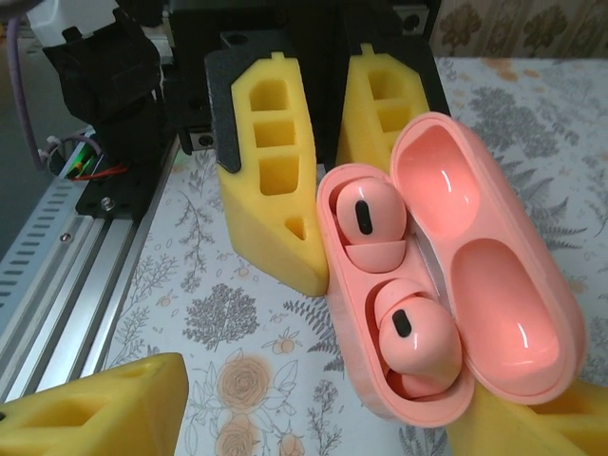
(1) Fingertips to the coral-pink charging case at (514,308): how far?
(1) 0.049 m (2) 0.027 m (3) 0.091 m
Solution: 1
